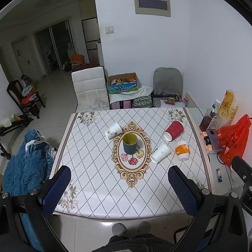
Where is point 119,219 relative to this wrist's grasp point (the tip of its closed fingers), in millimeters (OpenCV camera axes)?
(-14, 359, 269)

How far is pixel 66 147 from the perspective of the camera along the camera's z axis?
0.651m

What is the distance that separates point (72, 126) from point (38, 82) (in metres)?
4.143

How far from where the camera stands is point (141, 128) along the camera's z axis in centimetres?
71.0

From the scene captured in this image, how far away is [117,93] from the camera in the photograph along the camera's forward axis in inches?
54.46

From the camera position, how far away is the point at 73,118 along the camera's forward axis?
2.690 feet

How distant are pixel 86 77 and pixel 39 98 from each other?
157.2 cm

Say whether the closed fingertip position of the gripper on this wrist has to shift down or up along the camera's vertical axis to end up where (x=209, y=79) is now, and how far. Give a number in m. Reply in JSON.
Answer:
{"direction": "up", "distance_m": 0.443}

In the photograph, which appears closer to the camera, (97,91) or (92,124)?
(92,124)

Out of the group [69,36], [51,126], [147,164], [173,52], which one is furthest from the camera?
[69,36]

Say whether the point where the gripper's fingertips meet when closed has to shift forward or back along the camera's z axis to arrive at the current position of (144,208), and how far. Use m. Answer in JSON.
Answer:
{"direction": "forward", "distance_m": 0.284}

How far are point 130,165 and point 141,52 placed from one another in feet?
3.933

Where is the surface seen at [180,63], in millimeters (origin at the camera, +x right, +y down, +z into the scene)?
(667, -764, 1194)

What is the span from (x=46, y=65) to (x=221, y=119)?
5148 mm

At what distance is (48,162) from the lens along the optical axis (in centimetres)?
90.8

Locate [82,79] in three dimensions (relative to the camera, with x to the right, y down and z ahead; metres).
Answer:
(-0.514, -0.571, 1.292)

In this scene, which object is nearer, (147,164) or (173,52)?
(147,164)

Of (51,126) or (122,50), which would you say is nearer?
(122,50)

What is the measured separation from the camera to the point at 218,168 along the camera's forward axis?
0.508m

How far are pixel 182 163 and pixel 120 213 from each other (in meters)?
0.381

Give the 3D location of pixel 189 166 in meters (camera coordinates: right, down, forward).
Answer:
(0.329, 0.205, 0.523)

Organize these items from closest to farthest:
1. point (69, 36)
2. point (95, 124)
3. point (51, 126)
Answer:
point (95, 124) < point (51, 126) < point (69, 36)

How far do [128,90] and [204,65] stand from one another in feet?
2.884

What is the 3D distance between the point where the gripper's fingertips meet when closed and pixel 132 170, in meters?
0.446

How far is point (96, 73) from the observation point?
1.278m

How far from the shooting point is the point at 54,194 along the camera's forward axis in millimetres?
70

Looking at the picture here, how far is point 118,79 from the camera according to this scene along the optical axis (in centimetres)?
139.9
